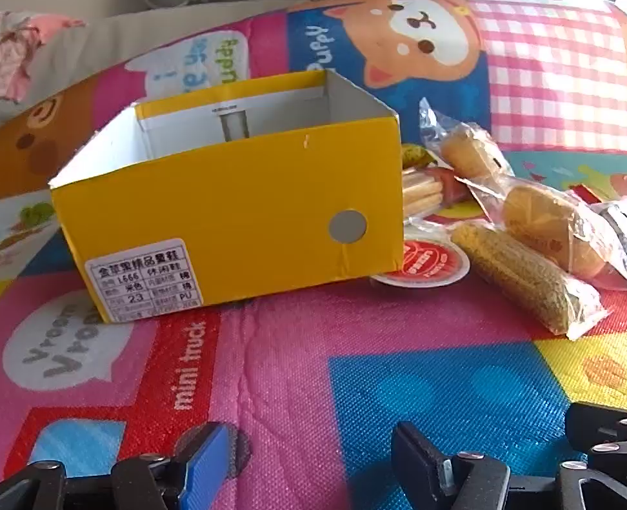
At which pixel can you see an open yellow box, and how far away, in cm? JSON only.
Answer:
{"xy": [234, 222], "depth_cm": 21.2}

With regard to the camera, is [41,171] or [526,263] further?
[41,171]

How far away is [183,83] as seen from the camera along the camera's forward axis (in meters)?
0.447

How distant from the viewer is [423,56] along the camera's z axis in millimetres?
450

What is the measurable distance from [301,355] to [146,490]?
0.436 ft

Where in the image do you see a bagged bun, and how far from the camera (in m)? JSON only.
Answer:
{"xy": [555, 229], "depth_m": 0.239}

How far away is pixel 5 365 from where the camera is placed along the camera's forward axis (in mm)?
194

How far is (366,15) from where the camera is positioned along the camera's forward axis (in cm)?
46.6

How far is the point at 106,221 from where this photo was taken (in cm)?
20.1

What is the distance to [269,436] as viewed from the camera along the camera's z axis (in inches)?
6.61

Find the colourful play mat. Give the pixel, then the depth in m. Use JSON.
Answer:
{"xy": [278, 358], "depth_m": 0.207}

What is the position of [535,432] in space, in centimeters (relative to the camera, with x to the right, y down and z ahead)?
(8.7, 6.7, 16.6)

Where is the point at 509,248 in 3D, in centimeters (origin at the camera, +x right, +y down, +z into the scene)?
(10.8, -0.6, 25.3)

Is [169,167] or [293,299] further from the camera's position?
[293,299]

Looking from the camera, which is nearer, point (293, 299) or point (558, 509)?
point (558, 509)

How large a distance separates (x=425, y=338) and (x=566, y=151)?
0.351 metres

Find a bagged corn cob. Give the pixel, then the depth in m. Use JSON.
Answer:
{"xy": [524, 276], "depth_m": 0.236}

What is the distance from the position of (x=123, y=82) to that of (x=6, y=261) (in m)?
0.233

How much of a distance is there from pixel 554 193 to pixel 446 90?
23.7 centimetres

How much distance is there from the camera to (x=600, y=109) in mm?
458

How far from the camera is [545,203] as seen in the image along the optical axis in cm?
24.7

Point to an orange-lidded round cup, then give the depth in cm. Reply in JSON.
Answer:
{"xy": [424, 264], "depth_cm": 25.2}
